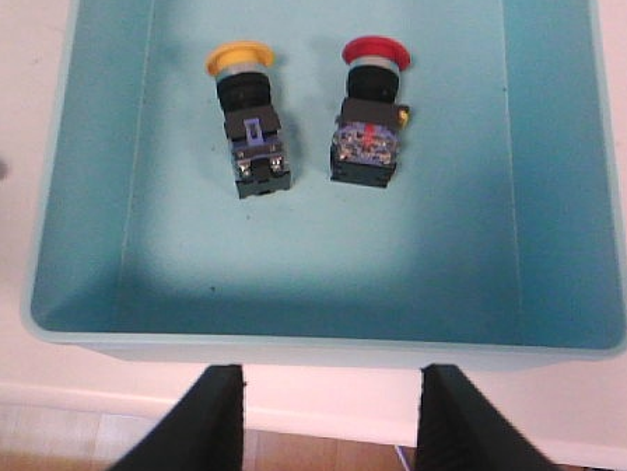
So how far away from us is point (x=223, y=317) in this picture?
14.2in
So how far away from us is point (x=596, y=39) in this picture?
12.1in
So how far away from us is point (x=582, y=220) in this picture?
12.2in
So how far away from us is point (x=545, y=313) in this picture?
13.5in
So how far away from us is point (x=217, y=376) in this picture?
4.2in
So how far away from us is point (x=74, y=370) in this picture?
13.9in
distance from camera to point (x=189, y=393)?
3.9in
How far is it from point (x=189, y=393) over to point (x=74, y=370)?
10.9in
